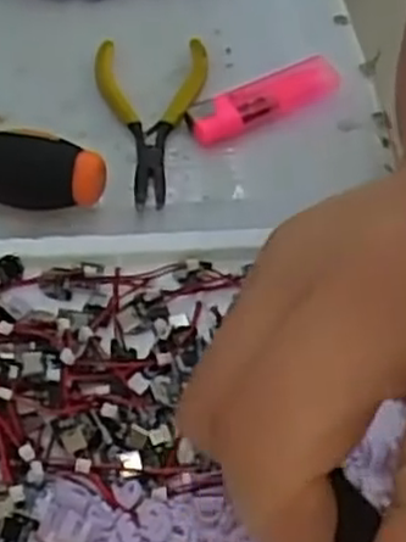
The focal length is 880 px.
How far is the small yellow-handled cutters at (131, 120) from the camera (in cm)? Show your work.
Edge pixels: (196, 38), (139, 208)
Actual span ≈ 8.6 cm
Span in the image = √((196 - 139)² + (208 - 38)²) = 179 px
Distance = focal length × actual span / span in the image = 880 × 8.6 / 179 = 42.3 cm
